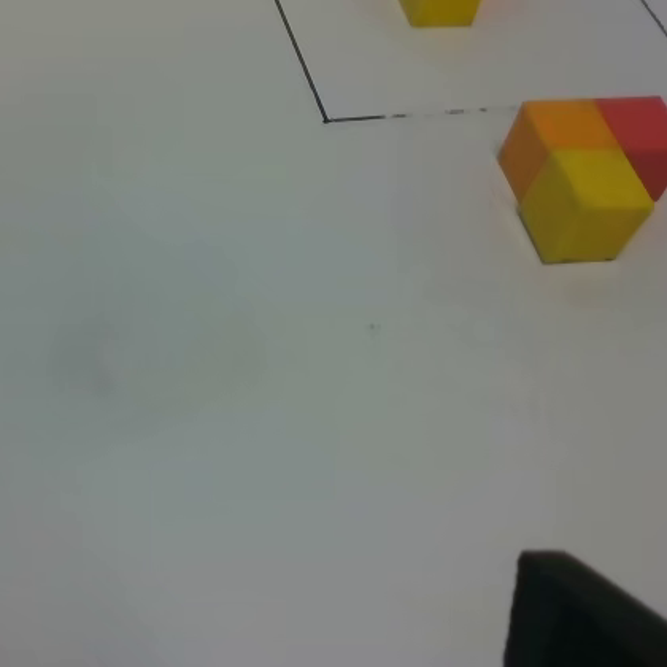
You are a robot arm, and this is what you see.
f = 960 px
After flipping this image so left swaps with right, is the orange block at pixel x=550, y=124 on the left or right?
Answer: Left.
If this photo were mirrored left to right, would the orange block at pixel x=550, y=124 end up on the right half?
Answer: No.
